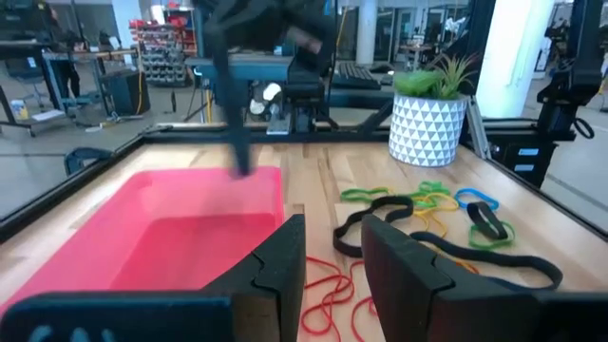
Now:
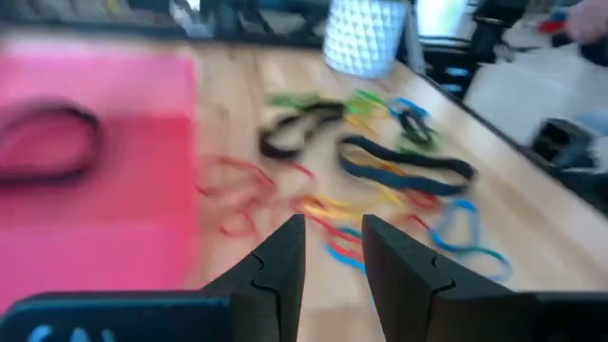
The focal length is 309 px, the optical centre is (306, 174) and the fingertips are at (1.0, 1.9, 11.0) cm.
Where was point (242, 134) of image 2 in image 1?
[318, 231]
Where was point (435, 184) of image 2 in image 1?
[514, 287]
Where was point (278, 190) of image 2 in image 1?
[354, 288]
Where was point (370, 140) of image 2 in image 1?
[440, 236]
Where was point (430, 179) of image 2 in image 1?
[509, 281]
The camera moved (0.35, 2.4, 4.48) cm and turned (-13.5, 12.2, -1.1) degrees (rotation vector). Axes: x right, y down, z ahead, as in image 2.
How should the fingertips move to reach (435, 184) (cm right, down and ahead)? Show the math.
In image 1: (514, 287)
Lens distortion: small
Without the rotation = (514, 287) rotated by (13.5, -12.2, 1.1) degrees = (420, 205)
Disparity in y = 205 − 184 = 21 px
Pixels from centre = 205 − 174 = 31 px
Depth = (focal length × move down − pixels from centre × move ahead) / disparity = (309 × 2.4 − 31 × 4.48) / 21 = (741.6 − 138.88) / 21 = 602.72 / 21 = 28.7 cm
Right of the camera = (x − centre x) × depth / focal length = (435 − 306) × 28.7 / 309 = 12.0 cm
Down from the camera = (y − centre y) × depth / focal length = (184 − 174) × 28.7 / 309 = 0.9 cm
From the fingertips = (right, down, depth) − fingertips = (12.0, 0.9, 28.7) − (1.0, 1.9, 11.0) = (11.0, -1.0, 17.7) cm
Between the fingers? no
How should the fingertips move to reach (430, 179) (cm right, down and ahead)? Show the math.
In image 1: (509, 281)
Lens distortion: small
Without the rotation = (509, 281) rotated by (13.5, -12.2, 1.1) degrees = (417, 200)
Disparity in y = 200 − 179 = 21 px
Pixels from centre = 200 − 174 = 26 px
Depth = (focal length × move down − pixels from centre × move ahead) / disparity = (309 × 2.4 − 26 × 4.48) / 21 = (741.6 − 116.48) / 21 = 625.12 / 21 = 29.8 cm
Right of the camera = (x − centre x) × depth / focal length = (430 − 306) × 29.8 / 309 = 12.0 cm
Down from the camera = (y − centre y) × depth / focal length = (179 − 174) × 29.8 / 309 = 0.5 cm
From the fingertips = (right, down, depth) − fingertips = (12.0, 0.5, 29.8) − (1.0, 1.9, 11.0) = (11.0, -1.4, 18.8) cm
Between the fingers? no
